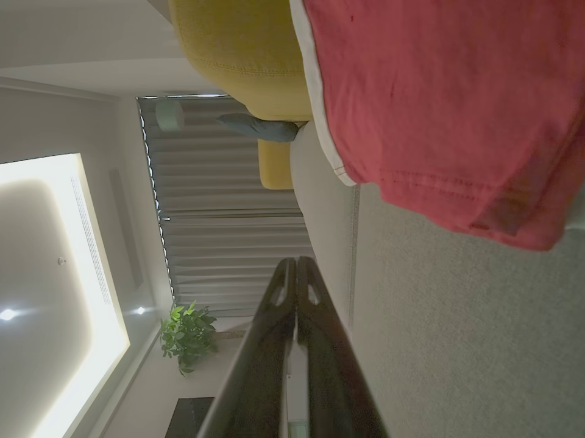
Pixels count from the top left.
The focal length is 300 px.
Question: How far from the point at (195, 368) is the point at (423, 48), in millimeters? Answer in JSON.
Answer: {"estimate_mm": 3943}

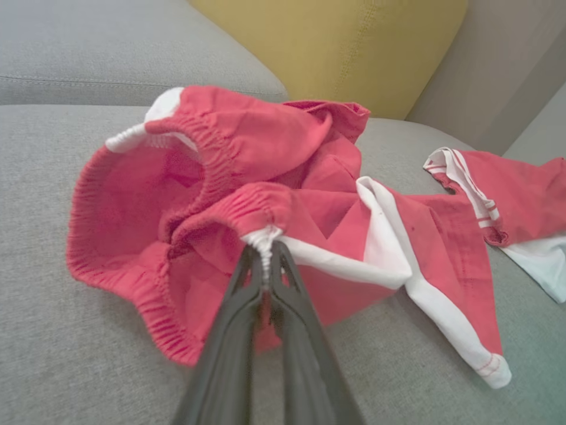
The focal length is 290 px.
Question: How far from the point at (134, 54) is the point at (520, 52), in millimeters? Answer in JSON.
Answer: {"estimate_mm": 745}

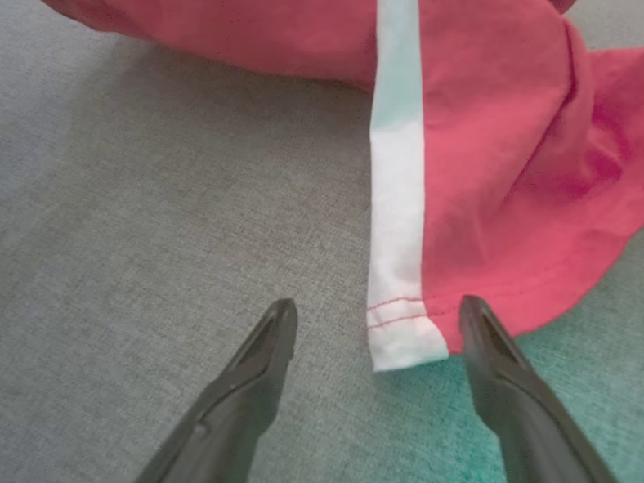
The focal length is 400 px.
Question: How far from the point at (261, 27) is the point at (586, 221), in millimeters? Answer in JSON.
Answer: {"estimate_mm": 125}

